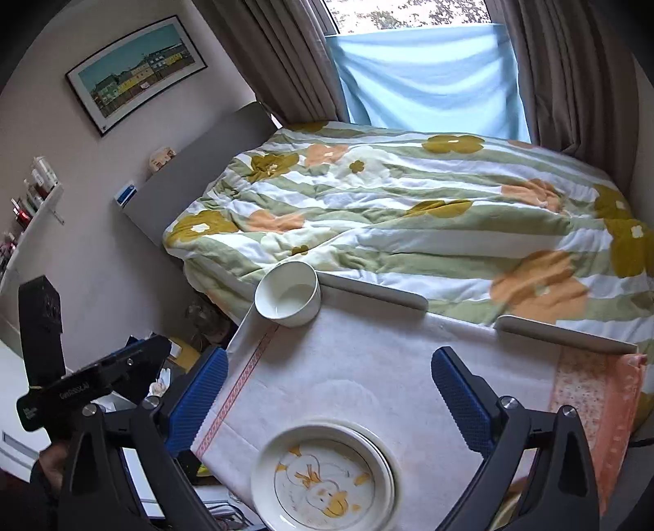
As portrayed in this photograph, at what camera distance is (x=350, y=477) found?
224 mm

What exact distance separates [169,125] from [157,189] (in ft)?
1.379

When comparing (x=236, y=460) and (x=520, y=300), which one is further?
(x=520, y=300)

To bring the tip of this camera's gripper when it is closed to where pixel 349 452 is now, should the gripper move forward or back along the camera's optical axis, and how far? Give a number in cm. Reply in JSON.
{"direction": "forward", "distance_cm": 10.8}

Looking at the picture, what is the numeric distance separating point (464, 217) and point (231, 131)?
123.4 cm

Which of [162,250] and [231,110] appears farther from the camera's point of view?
[231,110]

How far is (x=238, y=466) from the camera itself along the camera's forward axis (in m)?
0.280

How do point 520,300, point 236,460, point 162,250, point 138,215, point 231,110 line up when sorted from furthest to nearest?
point 231,110, point 162,250, point 138,215, point 520,300, point 236,460

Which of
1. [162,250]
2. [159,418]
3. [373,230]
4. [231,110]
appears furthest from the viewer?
[231,110]

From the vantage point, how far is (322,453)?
0.248 metres

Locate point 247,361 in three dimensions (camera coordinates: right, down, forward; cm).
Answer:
(-13.0, 13.6, 38.7)

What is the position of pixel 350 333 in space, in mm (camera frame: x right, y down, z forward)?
(34, 76, 346)

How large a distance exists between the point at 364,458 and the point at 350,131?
1.366 m

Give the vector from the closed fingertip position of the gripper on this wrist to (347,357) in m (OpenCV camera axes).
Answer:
(0.027, 0.069, 0.197)

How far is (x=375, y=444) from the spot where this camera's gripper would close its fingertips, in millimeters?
181

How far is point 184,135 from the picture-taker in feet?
3.379

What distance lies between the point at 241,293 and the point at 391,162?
0.694 m

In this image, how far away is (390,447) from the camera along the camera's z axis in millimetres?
236

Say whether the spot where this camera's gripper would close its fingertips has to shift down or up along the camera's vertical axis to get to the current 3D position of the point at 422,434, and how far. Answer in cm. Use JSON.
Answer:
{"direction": "down", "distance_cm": 13.9}

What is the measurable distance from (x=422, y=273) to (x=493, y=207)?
0.246m

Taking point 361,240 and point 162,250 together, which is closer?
point 361,240

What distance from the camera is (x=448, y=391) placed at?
3.65 inches

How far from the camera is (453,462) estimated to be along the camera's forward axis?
19.5 centimetres

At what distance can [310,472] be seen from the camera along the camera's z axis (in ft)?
0.788

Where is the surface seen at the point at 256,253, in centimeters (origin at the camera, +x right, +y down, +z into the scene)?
(-20.5, -7.4, 71.4)

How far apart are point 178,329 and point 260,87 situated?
155.2 centimetres

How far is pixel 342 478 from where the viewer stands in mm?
227
